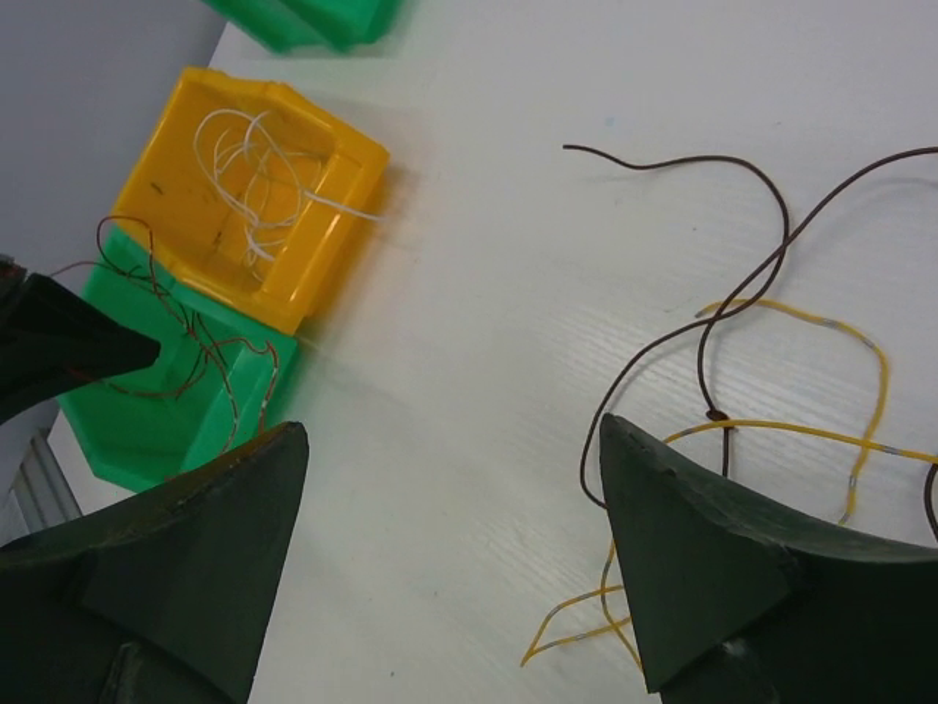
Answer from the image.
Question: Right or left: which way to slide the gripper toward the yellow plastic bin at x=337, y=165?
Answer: Left, no doubt.

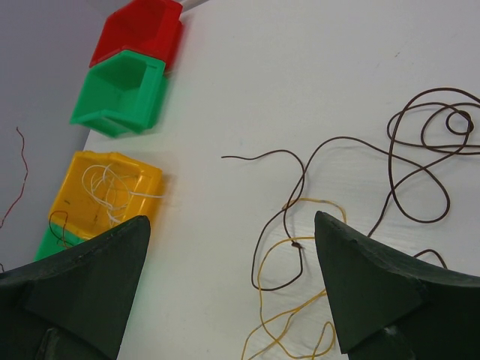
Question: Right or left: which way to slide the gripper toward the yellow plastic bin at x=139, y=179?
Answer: Left, no doubt.

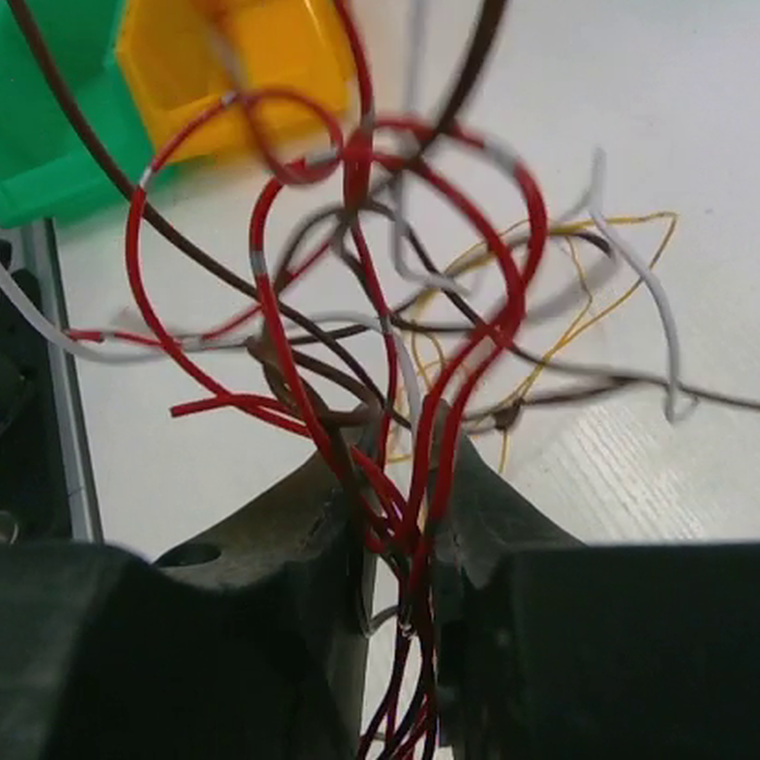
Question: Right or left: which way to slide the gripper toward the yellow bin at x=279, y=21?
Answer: Left, no doubt.

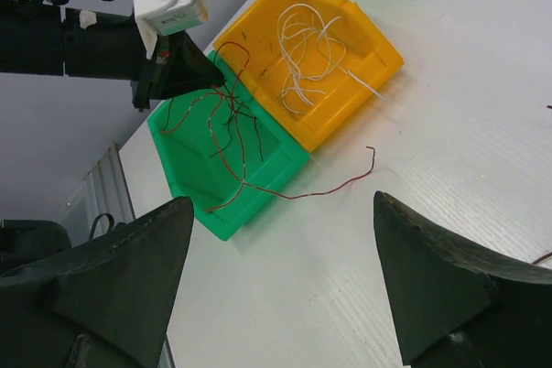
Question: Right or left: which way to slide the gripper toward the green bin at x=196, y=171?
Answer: Left, no doubt.

